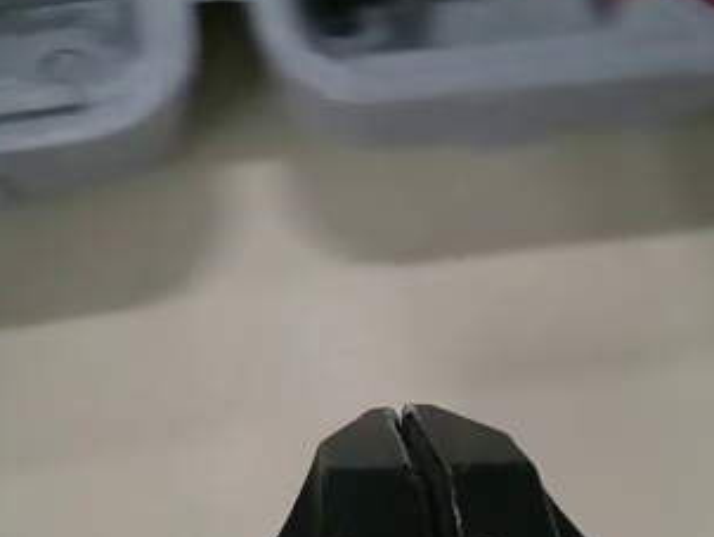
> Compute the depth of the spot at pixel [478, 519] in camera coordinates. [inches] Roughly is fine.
3
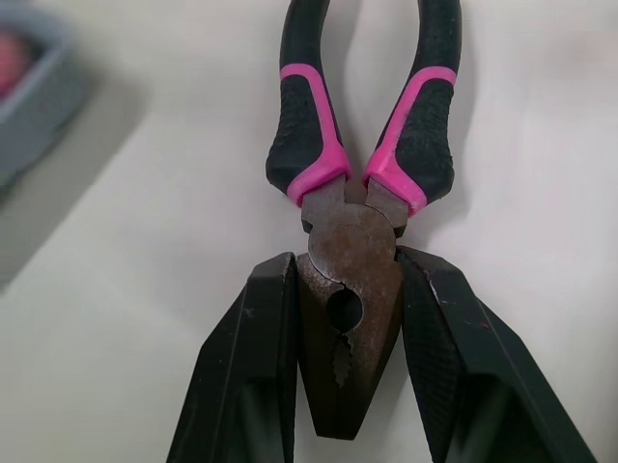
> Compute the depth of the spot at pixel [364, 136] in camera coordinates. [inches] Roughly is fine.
5
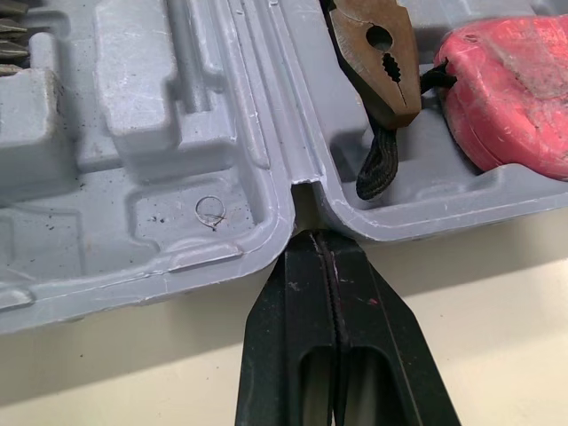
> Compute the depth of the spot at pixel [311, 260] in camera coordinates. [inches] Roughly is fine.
3
